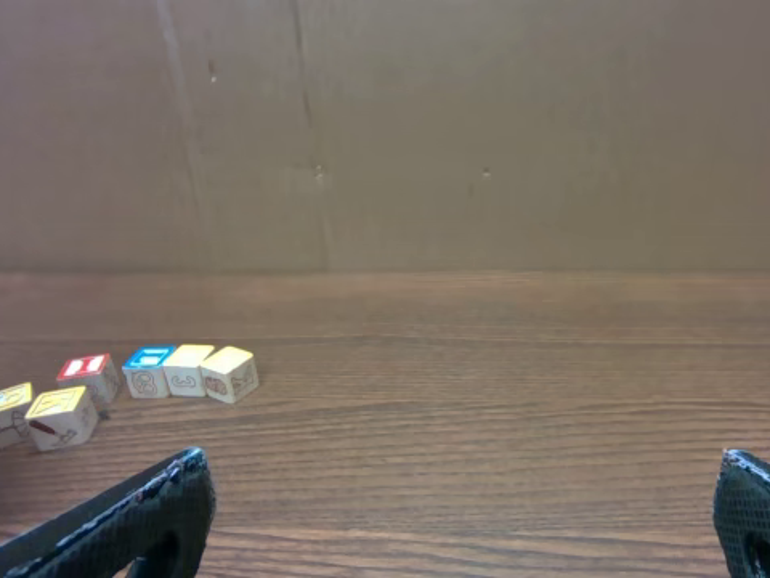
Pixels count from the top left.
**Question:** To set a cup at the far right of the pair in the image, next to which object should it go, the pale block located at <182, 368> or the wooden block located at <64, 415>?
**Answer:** the pale block

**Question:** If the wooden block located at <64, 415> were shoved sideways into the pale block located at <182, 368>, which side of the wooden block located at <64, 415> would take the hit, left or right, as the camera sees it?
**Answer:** right

